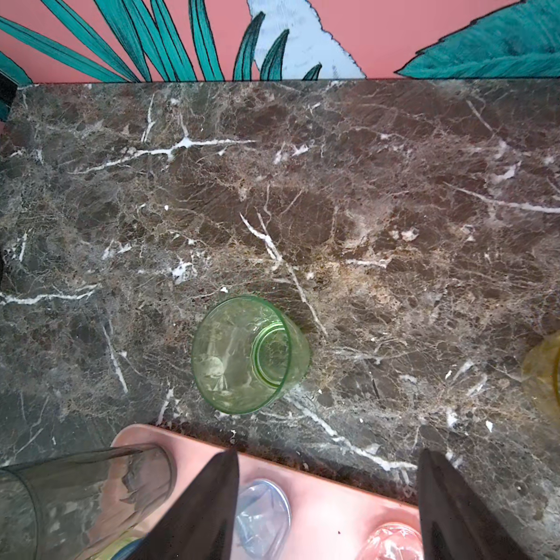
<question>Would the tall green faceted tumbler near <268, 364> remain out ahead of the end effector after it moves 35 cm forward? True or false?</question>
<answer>False</answer>
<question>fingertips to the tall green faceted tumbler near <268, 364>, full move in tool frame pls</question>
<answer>Left by 5.5 cm, down by 12.4 cm, forward by 19.8 cm</answer>
